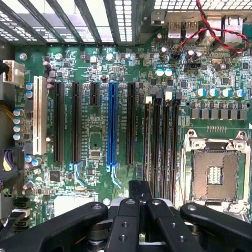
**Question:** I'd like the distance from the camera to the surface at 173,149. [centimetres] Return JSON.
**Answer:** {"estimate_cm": 22.8}

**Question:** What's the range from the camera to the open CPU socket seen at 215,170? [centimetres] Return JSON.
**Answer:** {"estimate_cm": 23.1}

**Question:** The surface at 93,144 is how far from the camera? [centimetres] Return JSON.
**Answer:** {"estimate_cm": 23.6}

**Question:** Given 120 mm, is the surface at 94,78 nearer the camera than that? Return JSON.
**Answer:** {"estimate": false}

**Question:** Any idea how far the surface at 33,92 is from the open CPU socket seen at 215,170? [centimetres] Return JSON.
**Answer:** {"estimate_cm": 22.3}

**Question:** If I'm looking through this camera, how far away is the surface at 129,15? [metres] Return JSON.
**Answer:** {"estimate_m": 0.163}

